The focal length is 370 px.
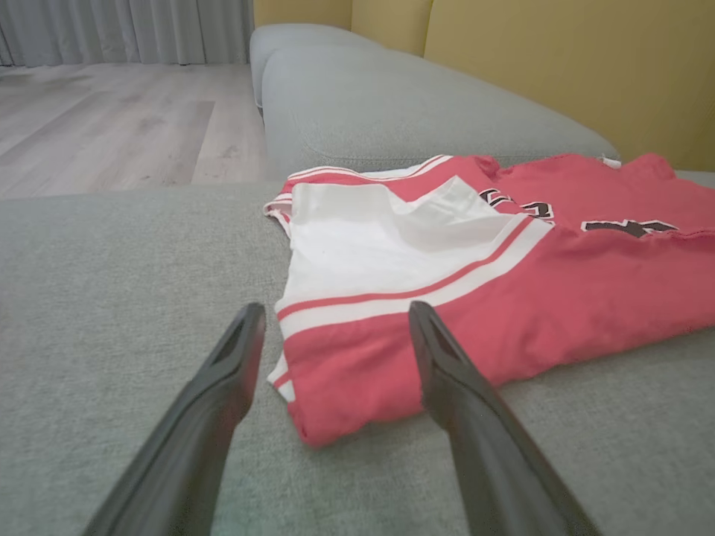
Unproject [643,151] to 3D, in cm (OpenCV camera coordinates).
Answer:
(47.8, -19.5, 62.8)

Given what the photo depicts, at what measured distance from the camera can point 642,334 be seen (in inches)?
6.18

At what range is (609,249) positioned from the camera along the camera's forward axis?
0.199 metres

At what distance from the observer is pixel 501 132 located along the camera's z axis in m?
0.566

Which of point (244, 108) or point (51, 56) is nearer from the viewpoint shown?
point (244, 108)

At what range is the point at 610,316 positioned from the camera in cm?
15.8

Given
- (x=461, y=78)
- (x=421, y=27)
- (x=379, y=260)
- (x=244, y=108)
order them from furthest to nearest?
(x=244, y=108), (x=421, y=27), (x=461, y=78), (x=379, y=260)

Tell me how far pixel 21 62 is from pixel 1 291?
379.7 centimetres

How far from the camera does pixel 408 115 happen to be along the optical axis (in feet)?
1.863

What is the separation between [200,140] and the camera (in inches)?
57.22

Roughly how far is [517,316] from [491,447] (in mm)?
95

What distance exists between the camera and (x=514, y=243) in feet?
0.627

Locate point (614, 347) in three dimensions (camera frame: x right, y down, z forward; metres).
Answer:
(0.107, 0.033, 0.154)

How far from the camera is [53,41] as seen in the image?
8.564 ft

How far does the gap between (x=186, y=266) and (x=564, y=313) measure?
0.184 m

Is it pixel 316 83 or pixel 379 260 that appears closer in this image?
pixel 379 260

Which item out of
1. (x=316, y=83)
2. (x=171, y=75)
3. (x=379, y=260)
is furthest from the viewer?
(x=171, y=75)

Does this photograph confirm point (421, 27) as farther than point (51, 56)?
No

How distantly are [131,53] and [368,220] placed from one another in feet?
11.761

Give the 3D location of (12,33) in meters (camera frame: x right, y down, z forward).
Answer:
(-2.572, -1.764, 2.492)

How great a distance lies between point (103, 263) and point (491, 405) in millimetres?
205

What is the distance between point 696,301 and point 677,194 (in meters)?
0.214

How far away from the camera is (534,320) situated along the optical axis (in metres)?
0.151
